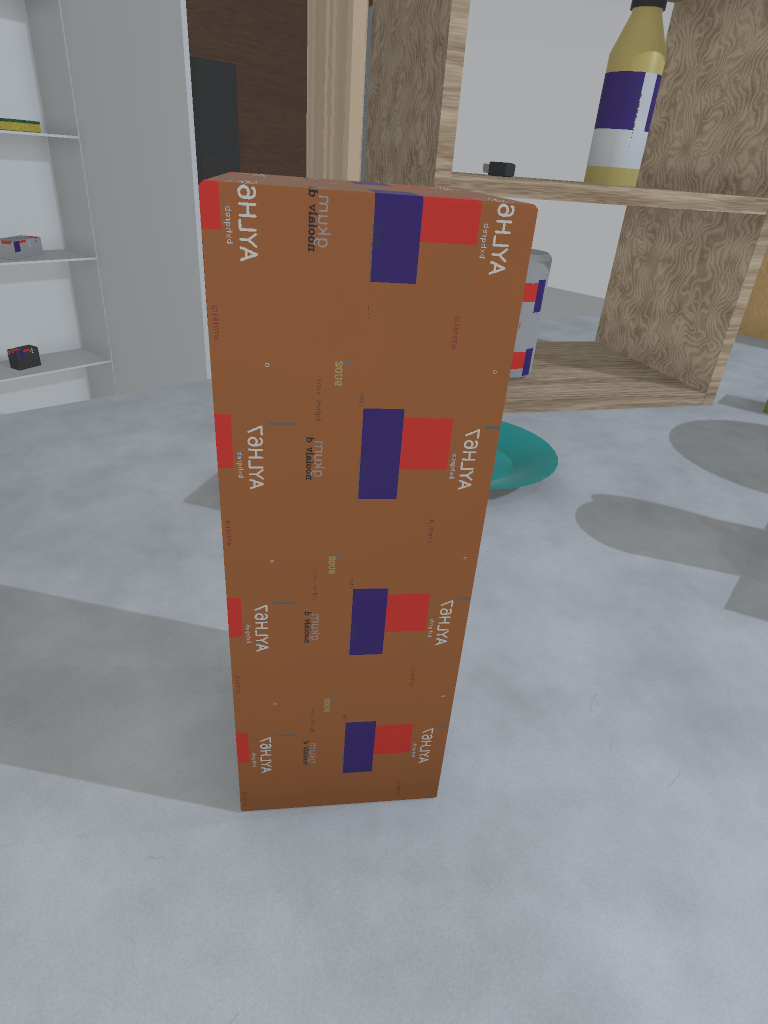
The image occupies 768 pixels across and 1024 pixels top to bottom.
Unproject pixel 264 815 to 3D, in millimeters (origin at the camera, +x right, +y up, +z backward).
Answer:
(-42, -107, -219)

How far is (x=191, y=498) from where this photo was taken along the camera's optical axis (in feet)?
1.349

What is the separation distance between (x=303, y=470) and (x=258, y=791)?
0.124m

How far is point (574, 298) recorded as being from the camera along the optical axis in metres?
5.017

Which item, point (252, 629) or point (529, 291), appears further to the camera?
point (529, 291)

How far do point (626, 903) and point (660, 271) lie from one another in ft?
2.245

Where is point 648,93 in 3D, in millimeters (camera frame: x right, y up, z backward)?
(240, 379, -564)

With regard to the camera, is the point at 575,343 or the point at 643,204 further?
the point at 575,343

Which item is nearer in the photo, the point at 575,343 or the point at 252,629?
the point at 252,629

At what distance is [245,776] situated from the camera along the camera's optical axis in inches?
8.25

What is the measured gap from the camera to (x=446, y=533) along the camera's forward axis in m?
0.171

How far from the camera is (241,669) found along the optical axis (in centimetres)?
18.6

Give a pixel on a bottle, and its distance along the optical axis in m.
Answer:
(628, 97), 0.565 m

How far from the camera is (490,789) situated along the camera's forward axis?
0.768 feet

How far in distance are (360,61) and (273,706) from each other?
2.307 meters

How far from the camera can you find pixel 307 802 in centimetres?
22.1

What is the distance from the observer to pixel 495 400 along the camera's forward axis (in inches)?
6.05

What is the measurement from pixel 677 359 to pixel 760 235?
0.144m
